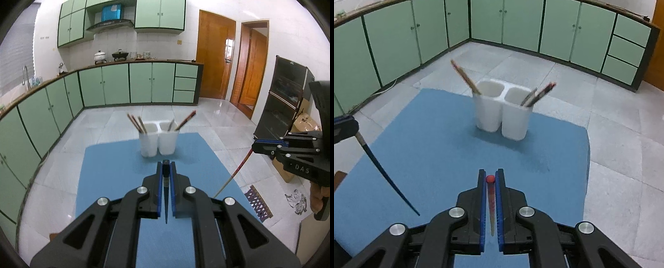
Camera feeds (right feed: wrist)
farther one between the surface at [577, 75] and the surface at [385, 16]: surface at [577, 75]
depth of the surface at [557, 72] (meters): 1.82
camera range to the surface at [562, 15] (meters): 1.58
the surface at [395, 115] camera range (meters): 1.29
